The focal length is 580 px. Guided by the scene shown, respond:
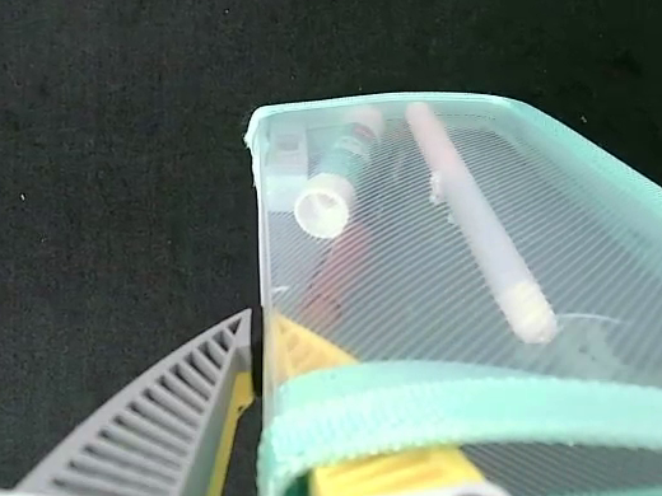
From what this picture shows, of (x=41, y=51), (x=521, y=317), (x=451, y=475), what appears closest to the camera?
(x=451, y=475)

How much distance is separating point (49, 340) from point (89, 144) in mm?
94

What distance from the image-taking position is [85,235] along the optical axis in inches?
10.35

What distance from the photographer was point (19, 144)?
0.257 m

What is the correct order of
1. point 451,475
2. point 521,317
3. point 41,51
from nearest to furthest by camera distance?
1. point 451,475
2. point 521,317
3. point 41,51

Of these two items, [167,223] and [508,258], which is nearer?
[508,258]

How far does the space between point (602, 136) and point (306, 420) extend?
0.799 feet

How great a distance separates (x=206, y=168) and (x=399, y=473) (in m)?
0.206

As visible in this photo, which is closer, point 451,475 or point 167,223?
point 451,475

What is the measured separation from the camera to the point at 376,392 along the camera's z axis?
0.308ft

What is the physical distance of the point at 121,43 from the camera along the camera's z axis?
257 mm

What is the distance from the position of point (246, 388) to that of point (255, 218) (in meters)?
0.156

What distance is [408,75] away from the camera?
26.9cm

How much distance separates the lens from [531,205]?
19.6cm

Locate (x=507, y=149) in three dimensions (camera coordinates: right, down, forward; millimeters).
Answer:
(67, -38, 227)

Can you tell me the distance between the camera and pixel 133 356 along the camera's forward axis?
26.9 centimetres

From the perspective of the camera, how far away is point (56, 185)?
26.0cm

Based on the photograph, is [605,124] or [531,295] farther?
[605,124]

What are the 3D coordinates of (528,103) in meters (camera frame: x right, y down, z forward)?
(0.091, -0.067, 0.274)

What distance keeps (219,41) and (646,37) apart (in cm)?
19.7

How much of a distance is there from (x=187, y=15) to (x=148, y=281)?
12.4 cm

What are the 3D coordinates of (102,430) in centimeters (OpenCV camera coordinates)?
(-3.7, 3.0, 9.3)

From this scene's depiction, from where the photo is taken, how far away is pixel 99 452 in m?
0.089
